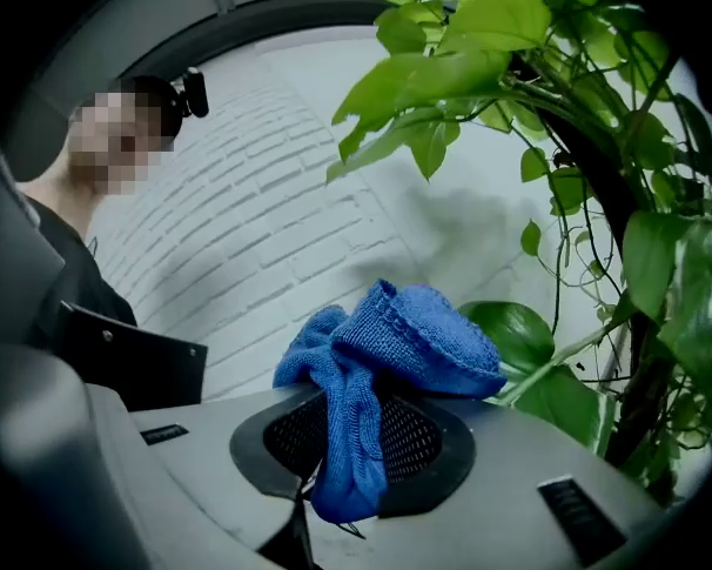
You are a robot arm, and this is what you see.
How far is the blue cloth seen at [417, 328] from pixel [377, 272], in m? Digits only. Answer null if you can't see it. 0.313
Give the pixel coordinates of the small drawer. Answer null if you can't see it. null
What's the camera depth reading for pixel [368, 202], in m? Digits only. 0.401
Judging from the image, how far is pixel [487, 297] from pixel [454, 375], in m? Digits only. 0.435
